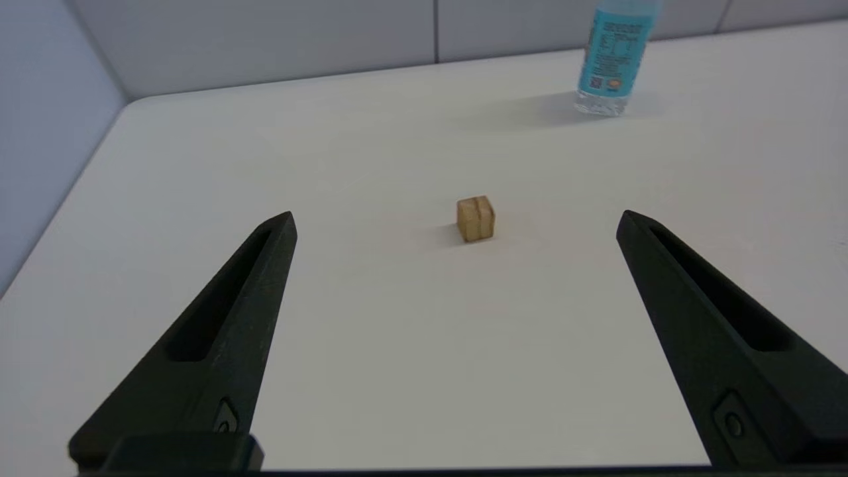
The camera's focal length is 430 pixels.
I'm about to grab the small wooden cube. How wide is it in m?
0.03 m
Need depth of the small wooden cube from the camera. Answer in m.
It's roughly 0.34 m from the lens.
